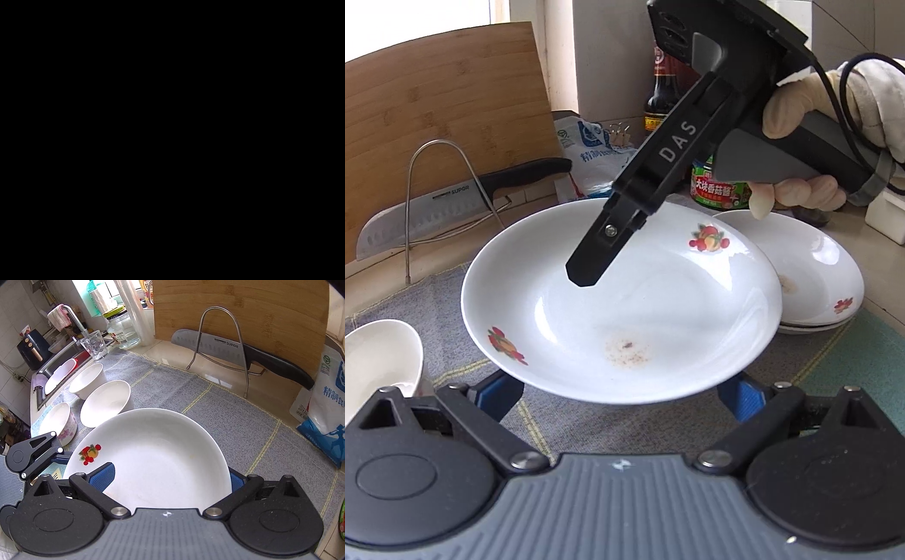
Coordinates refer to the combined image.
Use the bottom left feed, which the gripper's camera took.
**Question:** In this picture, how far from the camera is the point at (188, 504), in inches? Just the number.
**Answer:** 5.0

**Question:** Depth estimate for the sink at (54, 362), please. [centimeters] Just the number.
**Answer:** 86.7

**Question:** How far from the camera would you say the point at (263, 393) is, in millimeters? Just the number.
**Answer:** 258

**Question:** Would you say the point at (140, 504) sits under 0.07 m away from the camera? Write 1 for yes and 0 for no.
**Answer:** 0

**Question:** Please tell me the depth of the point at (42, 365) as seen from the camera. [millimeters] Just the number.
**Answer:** 889

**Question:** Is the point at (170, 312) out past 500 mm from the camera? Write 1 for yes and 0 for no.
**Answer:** 0

